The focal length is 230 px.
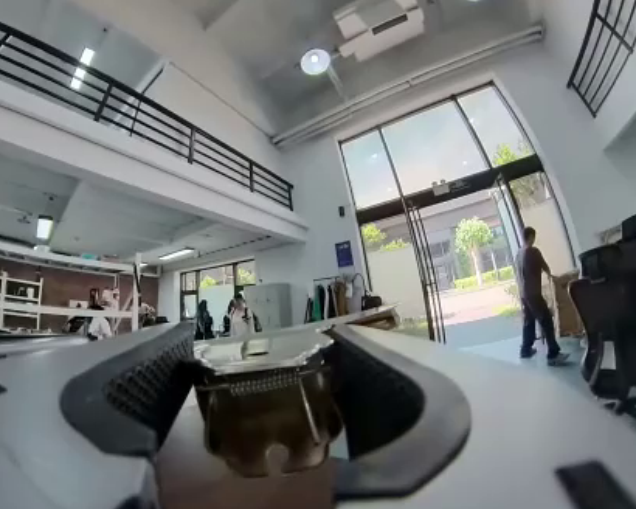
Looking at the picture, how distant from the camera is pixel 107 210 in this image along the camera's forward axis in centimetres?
245.7

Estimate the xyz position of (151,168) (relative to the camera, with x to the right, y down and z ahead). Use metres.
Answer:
(-1.730, -0.873, 1.912)

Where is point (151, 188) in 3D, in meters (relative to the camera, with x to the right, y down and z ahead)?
(-1.704, -0.643, 1.927)

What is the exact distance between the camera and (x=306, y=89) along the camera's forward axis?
453.3 cm

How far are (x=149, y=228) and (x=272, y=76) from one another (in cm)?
408.7

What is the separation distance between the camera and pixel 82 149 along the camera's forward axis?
1.254 m

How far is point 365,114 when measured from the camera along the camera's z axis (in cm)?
431.5

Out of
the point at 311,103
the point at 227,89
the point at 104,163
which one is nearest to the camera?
the point at 104,163

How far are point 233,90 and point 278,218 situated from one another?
2.674 m

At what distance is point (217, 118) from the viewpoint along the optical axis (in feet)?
10.922

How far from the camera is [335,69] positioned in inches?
156.62

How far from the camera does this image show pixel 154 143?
220.0 cm

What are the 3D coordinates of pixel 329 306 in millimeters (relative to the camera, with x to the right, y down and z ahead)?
(203, 863, 4006)

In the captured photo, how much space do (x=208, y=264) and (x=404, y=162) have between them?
16.762ft

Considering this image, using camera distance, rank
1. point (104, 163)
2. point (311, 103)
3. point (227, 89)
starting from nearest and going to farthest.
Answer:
point (104, 163), point (227, 89), point (311, 103)

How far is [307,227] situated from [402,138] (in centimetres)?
259.0

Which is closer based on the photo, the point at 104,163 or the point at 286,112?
the point at 104,163

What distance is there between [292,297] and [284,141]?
3375mm

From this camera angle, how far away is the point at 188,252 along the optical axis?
4022 mm

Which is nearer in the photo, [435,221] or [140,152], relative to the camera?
[140,152]

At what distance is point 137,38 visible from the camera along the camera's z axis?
1.759 m

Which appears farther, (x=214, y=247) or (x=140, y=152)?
(x=214, y=247)

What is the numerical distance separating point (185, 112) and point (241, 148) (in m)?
1.249
